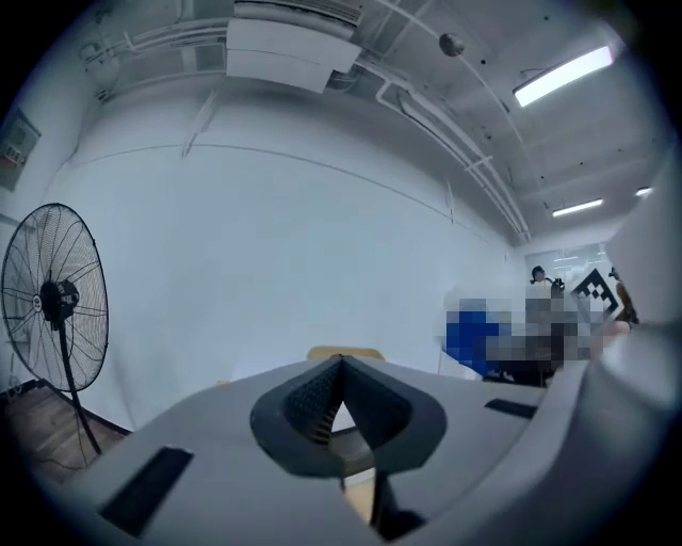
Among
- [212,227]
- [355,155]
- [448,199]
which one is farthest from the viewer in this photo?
[448,199]

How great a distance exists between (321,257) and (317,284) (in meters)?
0.173

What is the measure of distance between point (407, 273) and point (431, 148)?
197.4cm

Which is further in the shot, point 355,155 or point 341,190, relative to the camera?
point 355,155

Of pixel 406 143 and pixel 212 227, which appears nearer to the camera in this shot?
pixel 212 227

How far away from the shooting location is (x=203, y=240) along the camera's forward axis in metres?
0.749

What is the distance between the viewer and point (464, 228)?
72.02 inches

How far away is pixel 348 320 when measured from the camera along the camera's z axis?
1044mm

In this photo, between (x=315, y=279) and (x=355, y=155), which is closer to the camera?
(x=315, y=279)

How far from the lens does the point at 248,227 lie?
33.96 inches

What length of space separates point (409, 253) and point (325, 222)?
775 millimetres

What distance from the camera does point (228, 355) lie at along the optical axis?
0.738m

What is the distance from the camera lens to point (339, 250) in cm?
107.5

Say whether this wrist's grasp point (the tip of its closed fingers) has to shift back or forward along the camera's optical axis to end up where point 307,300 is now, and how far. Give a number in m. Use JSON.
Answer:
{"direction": "forward", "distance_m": 0.842}

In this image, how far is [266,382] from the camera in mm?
70

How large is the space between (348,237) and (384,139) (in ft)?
4.443

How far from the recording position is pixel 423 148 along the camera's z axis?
1.743 metres

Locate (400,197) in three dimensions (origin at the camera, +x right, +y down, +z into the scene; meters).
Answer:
(0.561, -0.730, 1.391)

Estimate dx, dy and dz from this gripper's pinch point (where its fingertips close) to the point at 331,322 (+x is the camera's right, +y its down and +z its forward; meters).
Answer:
(-0.064, 0.249, 0.885)

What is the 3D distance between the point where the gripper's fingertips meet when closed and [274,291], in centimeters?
86.5

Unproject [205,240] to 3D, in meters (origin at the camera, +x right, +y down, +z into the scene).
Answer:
(-0.777, -0.198, 0.755)

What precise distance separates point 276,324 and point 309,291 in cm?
27.4

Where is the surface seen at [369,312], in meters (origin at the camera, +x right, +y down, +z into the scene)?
(0.200, 0.269, 1.110)

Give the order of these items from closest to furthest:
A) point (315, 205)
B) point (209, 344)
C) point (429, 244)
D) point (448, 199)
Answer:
point (209, 344) < point (315, 205) < point (429, 244) < point (448, 199)

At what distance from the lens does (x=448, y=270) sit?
1.546 m

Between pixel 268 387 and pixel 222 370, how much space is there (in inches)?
40.31

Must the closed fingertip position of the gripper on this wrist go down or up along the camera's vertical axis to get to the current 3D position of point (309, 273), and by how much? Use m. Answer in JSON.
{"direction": "up", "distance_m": 0.061}
